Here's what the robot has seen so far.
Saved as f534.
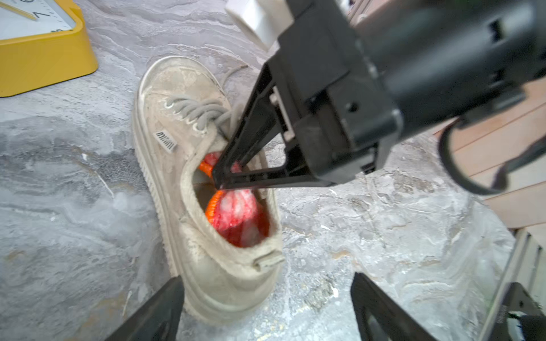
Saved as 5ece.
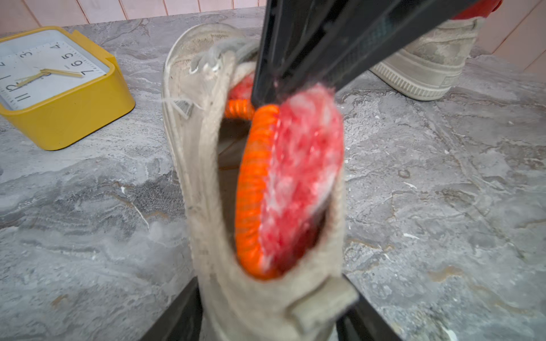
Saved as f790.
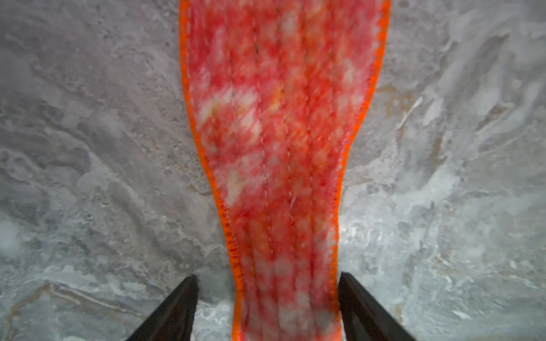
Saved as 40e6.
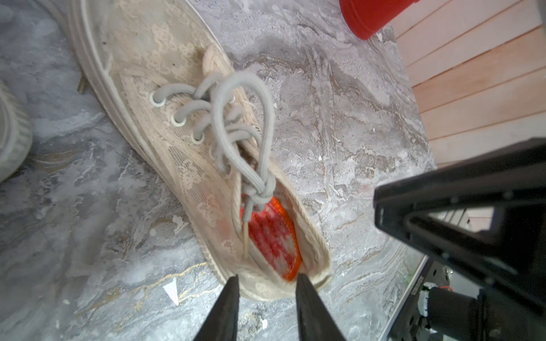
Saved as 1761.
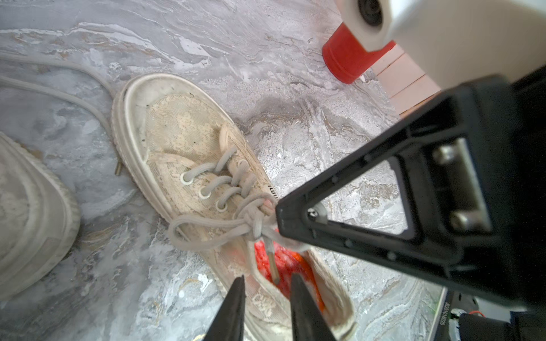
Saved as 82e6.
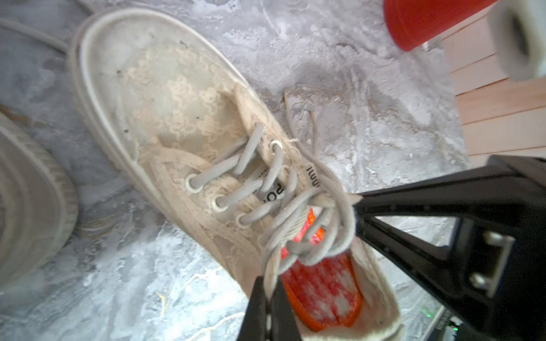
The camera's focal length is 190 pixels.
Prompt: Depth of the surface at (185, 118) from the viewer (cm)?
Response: 11.6cm

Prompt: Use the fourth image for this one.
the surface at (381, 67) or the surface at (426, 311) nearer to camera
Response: the surface at (426, 311)

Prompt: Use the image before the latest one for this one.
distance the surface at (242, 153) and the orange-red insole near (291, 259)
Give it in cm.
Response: 8.9cm

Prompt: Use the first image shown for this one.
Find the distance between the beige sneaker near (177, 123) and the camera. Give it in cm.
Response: 14.5cm

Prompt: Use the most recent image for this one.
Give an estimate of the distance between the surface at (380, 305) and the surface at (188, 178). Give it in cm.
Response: 12.9cm

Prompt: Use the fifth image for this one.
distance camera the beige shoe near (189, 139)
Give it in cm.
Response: 15.4cm

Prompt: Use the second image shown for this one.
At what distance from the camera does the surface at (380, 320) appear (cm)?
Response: 6.5cm

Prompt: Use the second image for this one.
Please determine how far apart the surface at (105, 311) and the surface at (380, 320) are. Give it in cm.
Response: 16.0cm

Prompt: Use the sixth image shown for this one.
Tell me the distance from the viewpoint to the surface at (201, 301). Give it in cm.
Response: 15.3cm

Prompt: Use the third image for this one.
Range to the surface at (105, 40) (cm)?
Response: 7.0cm

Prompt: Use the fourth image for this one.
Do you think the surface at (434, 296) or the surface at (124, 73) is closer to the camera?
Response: the surface at (124, 73)

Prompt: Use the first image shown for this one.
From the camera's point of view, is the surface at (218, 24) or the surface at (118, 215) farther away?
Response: the surface at (218, 24)

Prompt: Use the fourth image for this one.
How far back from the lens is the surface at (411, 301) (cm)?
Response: 30.3cm

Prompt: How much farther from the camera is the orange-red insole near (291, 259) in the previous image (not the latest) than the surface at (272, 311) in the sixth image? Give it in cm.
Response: 7.6cm

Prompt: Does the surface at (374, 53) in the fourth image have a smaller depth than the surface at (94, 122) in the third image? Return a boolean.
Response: false

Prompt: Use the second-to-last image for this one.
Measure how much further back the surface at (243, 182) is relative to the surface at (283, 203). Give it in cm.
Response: 5.5cm

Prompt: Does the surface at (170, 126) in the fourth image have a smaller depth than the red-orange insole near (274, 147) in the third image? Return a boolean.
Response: false

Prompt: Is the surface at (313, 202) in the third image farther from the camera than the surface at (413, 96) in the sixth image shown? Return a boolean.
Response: false

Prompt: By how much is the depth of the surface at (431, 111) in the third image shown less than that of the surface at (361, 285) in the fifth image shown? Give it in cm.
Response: 16.5cm

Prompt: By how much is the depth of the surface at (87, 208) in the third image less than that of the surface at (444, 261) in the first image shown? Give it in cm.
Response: 20.7cm

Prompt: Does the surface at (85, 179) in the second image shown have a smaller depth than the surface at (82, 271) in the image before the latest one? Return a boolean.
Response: false

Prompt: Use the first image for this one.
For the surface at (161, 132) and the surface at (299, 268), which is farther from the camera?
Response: the surface at (299, 268)

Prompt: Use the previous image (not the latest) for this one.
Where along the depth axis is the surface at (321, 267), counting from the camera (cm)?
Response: 14.5cm

